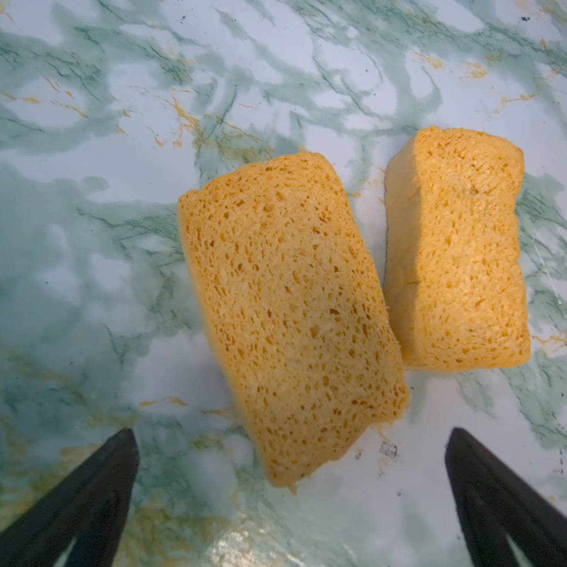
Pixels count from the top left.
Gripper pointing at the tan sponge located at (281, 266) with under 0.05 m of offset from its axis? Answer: yes
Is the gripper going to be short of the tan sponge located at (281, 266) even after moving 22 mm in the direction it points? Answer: yes
